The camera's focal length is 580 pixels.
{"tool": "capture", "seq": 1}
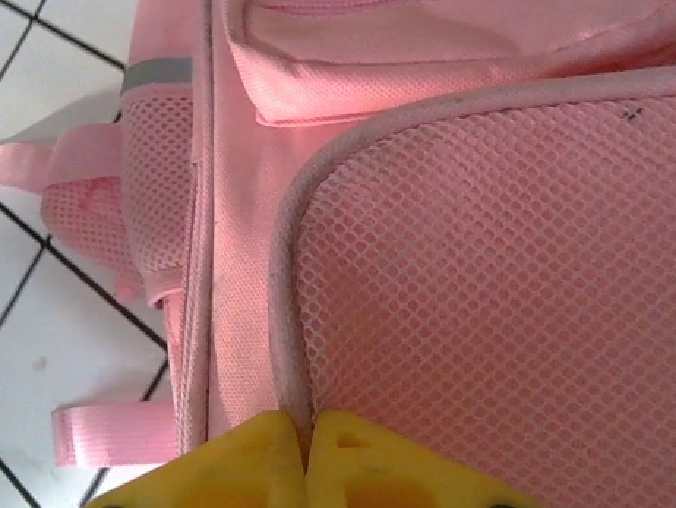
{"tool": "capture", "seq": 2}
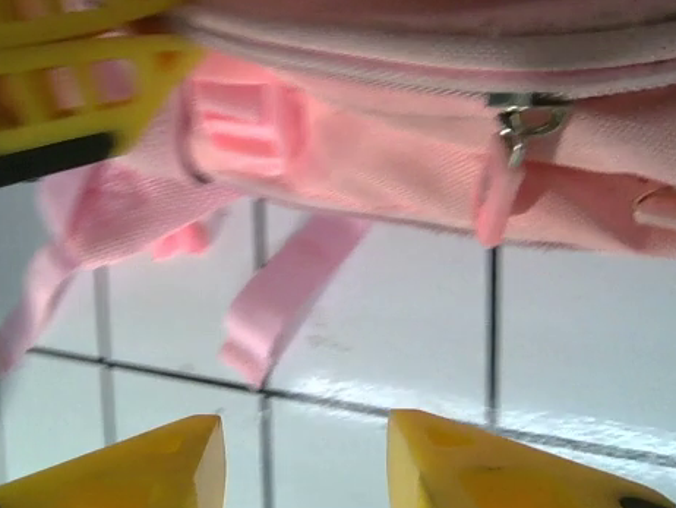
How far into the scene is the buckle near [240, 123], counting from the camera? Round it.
6 in

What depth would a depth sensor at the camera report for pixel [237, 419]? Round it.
11 in

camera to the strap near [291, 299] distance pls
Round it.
10 in

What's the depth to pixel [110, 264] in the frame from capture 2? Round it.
12 in

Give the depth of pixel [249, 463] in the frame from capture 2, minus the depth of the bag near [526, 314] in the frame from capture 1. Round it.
7 in

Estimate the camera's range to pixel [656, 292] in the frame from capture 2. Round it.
8 in

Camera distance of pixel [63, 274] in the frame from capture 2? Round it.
12 in

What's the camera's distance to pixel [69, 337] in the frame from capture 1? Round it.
11 in

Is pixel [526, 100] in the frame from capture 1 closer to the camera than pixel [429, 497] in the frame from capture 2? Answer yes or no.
no

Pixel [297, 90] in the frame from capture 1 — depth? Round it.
5 in

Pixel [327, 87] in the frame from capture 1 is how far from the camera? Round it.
5 in

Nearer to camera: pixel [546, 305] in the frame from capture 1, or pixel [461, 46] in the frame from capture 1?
pixel [546, 305] in the frame from capture 1

